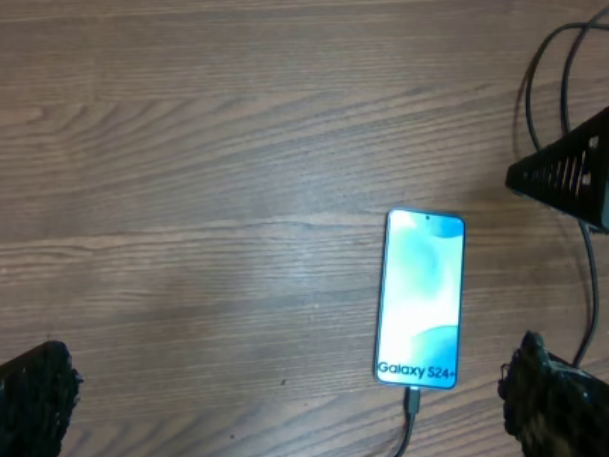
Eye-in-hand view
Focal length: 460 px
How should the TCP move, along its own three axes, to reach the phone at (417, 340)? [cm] right 10.8 cm; down 21.8 cm; forward 24.7 cm
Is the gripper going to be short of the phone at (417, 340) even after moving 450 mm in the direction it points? no
